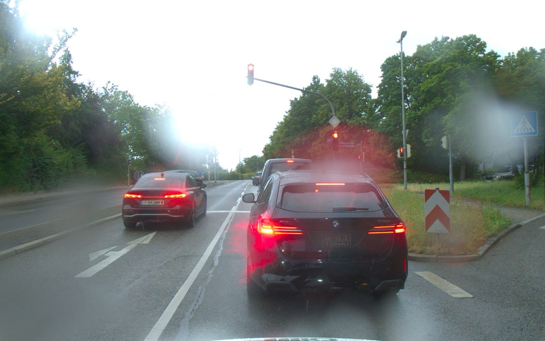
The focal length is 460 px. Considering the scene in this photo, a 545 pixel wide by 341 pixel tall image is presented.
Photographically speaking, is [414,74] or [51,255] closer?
[51,255]

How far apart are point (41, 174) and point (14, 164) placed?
3648 millimetres

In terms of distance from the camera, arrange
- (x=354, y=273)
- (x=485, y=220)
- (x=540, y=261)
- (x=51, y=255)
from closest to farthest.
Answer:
1. (x=354, y=273)
2. (x=540, y=261)
3. (x=51, y=255)
4. (x=485, y=220)

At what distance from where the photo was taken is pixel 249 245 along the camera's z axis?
4.77m

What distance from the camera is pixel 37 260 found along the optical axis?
26.2 feet

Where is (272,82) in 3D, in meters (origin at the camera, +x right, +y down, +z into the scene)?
(-0.20, -3.58, 20.32)

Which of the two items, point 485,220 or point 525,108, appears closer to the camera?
point 485,220

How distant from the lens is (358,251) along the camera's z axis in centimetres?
477

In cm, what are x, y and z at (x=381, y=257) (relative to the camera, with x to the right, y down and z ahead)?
(108, 89, 476)

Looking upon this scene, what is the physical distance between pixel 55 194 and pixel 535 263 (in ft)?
97.1

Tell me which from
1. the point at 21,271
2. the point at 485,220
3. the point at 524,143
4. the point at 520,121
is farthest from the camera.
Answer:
the point at 524,143

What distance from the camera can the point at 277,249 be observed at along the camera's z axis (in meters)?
4.80

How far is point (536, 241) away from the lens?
941 centimetres

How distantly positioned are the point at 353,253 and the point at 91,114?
37.3 m

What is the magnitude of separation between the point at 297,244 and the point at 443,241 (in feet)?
5.06

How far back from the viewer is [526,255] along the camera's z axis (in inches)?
318

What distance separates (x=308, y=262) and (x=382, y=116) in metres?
52.0

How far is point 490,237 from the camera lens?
9.18 metres

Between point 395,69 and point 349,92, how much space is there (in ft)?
37.8

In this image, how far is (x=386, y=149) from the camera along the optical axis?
50163 millimetres

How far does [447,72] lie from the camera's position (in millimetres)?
42950

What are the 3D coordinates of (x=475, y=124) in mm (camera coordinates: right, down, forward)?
(9026, -1876, 20812)

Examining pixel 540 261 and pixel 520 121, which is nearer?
pixel 540 261
